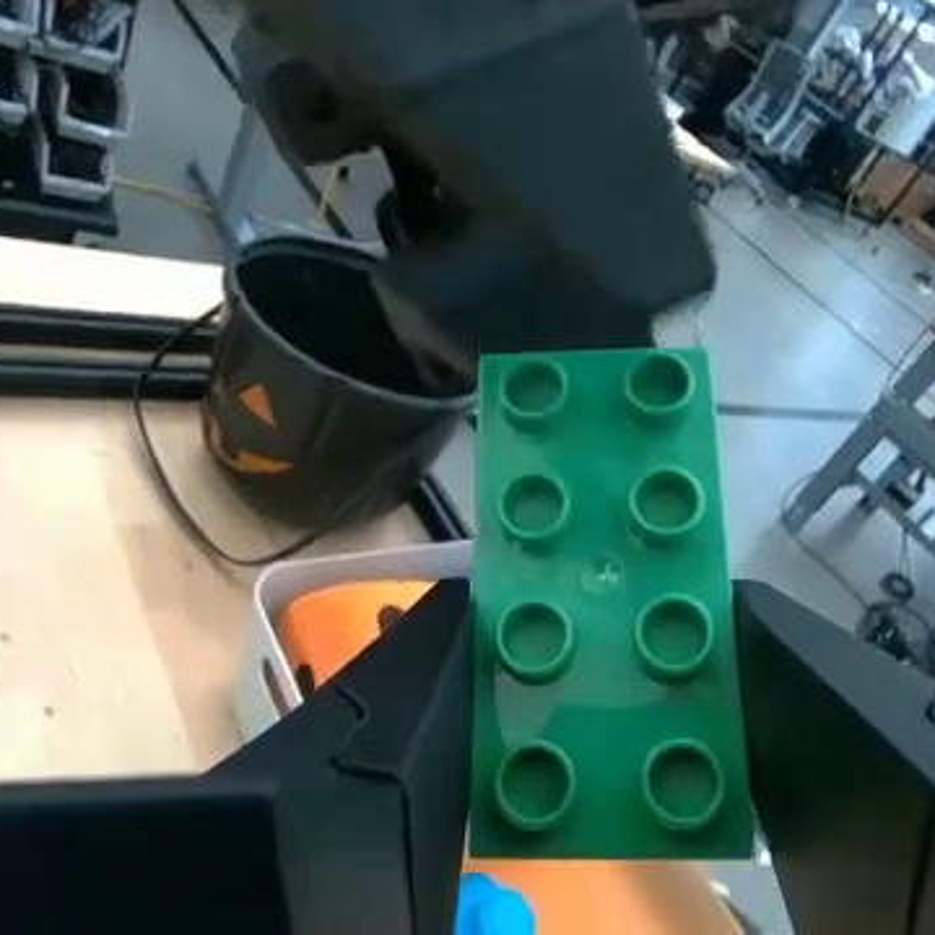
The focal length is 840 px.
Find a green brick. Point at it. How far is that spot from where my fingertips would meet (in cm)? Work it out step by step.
Where the fingertips would meet: pixel (607, 614), depth ~ 10.9 cm
Green brick: pixel (606, 744), depth ~ 9.2 cm
Ahead = object depth - fingertip depth = 9.2 - 10.9 = -1.7 cm
Right of the fingertips ~ -0.2 cm
Down from the fingertips ~ 1.1 cm
Distance = sqrt(ahead**2 + right**2 + down**2) = sqrt((-1.7)**2 + (-0.2)**2 + 1.1**2) = 2.0 cm
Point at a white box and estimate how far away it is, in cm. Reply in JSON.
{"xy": [333, 567], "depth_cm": 42.6}
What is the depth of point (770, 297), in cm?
473.4
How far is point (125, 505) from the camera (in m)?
0.494
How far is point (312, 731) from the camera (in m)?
0.066
